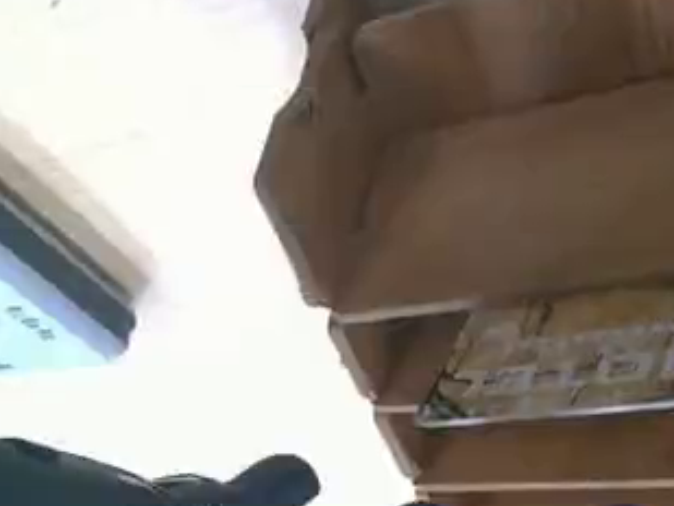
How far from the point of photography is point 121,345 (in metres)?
0.384

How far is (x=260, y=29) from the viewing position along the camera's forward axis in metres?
0.256

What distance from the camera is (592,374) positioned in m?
0.150

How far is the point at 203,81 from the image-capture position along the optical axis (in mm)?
279

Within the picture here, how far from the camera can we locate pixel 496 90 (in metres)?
0.215

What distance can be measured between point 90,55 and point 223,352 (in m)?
0.173

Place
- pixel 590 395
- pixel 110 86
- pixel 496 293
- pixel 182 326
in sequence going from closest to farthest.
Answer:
1. pixel 590 395
2. pixel 496 293
3. pixel 110 86
4. pixel 182 326

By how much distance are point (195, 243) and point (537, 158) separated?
178mm

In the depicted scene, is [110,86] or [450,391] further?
[110,86]

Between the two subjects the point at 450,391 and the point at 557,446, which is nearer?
the point at 450,391

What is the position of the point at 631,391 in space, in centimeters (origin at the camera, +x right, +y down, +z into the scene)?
(4.6, 2.1, 14.1)

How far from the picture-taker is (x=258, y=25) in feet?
0.839

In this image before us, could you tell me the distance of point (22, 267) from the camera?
1.135ft

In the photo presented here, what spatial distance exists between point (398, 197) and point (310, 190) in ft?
0.074

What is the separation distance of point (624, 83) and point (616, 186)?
0.030m

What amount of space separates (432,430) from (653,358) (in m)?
0.089

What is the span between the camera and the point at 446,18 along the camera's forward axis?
209 mm

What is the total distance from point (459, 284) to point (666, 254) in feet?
0.139

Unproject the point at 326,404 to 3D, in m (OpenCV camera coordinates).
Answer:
(-0.004, 0.072, 0.448)

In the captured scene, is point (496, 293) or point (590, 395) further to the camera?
point (496, 293)

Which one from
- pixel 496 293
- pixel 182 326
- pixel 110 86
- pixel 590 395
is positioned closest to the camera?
pixel 590 395

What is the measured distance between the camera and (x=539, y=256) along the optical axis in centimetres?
18.4

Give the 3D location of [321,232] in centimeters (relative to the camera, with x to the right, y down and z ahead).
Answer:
(-0.3, -0.4, 20.6)
